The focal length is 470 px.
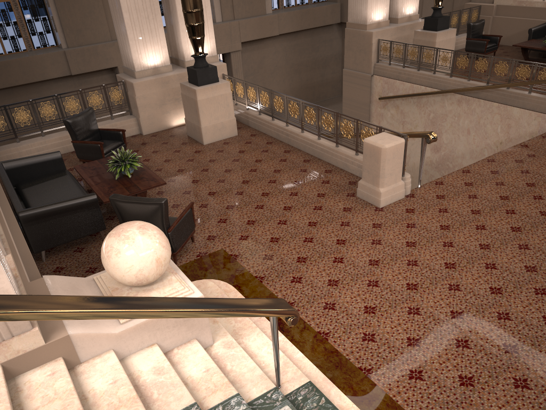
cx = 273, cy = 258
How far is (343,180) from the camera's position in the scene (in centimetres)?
678

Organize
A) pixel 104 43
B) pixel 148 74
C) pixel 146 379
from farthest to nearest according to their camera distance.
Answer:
pixel 104 43 > pixel 148 74 > pixel 146 379

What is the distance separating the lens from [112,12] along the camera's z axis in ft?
28.2

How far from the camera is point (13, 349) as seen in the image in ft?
9.36

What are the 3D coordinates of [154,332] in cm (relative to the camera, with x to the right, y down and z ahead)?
(-86, 53, 340)

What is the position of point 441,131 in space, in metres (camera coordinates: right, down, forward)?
(3.76, -2.83, 10.46)

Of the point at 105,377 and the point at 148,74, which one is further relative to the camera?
the point at 148,74

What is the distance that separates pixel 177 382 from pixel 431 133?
4.55 metres

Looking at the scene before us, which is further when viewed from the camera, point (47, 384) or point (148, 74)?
point (148, 74)

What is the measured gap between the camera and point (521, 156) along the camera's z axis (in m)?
7.03

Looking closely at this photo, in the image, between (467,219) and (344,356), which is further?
(467,219)

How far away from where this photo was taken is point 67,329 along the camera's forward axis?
10.0ft

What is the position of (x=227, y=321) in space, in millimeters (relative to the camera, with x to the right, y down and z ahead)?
(-411, 560, 4236)

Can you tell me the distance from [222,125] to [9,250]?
533 centimetres

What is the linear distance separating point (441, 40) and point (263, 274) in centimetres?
843

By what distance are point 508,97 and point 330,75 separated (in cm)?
1210

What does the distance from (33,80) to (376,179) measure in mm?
11836

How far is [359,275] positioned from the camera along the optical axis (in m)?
4.91

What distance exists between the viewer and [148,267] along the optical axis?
3321 millimetres

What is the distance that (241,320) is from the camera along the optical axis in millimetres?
4231

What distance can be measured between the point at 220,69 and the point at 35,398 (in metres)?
8.02

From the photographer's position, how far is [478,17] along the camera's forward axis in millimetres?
13397

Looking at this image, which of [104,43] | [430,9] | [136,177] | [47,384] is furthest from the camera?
[430,9]
